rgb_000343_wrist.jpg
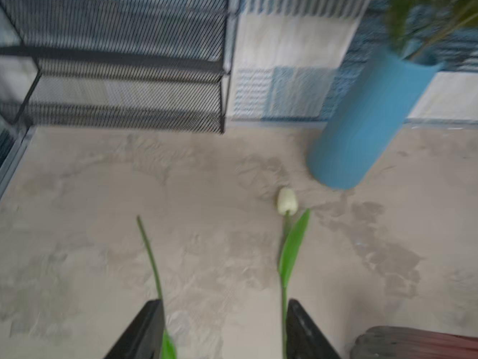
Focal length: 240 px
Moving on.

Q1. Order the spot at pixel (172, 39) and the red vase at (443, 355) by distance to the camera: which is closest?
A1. the red vase at (443, 355)

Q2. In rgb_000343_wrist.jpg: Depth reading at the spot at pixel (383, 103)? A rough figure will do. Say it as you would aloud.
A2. thirteen inches

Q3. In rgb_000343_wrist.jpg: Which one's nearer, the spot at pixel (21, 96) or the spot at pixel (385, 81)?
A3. the spot at pixel (385, 81)

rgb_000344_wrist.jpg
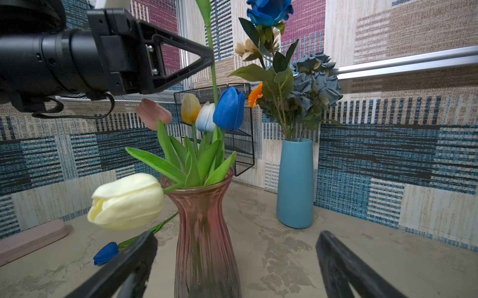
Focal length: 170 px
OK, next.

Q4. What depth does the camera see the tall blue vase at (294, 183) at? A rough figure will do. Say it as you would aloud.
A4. seventeen inches

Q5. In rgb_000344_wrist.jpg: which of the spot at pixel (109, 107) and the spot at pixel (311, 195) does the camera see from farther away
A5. the spot at pixel (109, 107)

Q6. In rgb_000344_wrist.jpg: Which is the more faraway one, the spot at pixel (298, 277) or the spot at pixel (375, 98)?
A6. the spot at pixel (375, 98)

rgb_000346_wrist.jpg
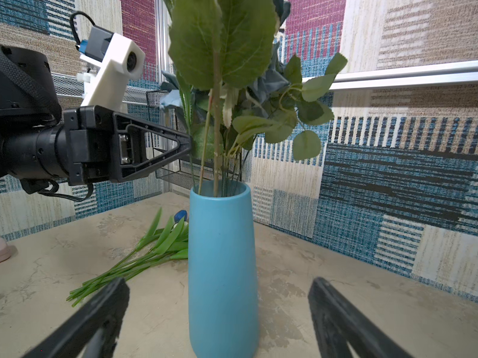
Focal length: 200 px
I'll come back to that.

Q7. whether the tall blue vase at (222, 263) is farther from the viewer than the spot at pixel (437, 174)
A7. no

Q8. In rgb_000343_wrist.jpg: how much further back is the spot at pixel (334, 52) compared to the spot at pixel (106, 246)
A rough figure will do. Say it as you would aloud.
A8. five inches

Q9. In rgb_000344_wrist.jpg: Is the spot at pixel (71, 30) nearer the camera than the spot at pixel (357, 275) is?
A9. no

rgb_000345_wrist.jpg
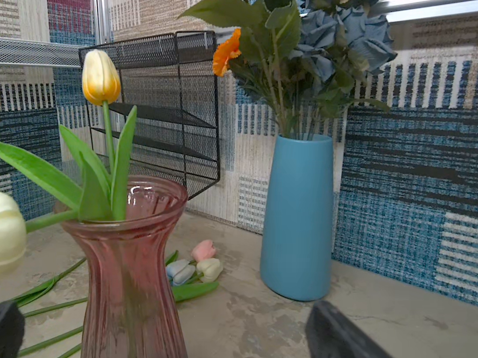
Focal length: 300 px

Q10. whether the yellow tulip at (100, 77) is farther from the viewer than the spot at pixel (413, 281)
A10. no

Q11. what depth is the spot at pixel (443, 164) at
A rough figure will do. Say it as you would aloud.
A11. twenty-one inches

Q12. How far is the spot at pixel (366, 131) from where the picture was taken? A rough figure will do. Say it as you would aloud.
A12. twenty-two inches

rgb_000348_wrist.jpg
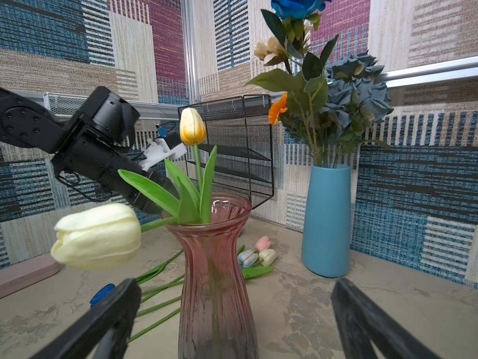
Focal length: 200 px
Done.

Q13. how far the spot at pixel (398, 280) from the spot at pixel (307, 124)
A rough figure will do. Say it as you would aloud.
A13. fourteen inches

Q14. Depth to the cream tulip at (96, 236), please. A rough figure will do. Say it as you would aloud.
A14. four inches

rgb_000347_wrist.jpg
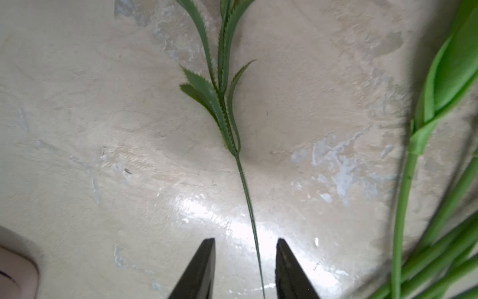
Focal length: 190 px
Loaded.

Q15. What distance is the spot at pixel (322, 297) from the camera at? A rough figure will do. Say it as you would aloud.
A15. six inches

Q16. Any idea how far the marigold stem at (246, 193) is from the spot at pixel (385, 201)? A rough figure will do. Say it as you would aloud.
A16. four inches

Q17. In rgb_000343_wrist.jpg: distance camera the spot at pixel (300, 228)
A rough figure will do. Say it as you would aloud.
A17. fifteen inches

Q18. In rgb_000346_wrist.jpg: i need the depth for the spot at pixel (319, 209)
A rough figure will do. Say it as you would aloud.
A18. twenty-three inches

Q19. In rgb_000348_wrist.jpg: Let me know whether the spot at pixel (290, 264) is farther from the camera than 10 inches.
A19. yes

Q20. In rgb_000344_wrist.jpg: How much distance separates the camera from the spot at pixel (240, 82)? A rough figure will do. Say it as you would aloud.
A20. twenty-seven inches

